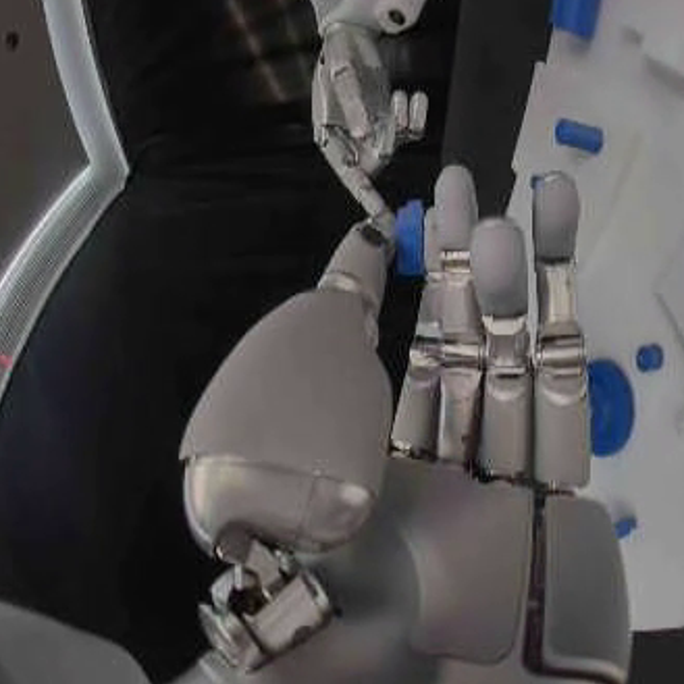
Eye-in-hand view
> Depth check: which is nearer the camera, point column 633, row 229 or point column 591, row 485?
Point column 633, row 229
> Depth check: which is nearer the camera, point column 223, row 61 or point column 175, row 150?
Point column 223, row 61
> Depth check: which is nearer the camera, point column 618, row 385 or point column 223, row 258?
Point column 618, row 385
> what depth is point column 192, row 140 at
1308 mm
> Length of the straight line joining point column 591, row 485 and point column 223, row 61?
1565 mm
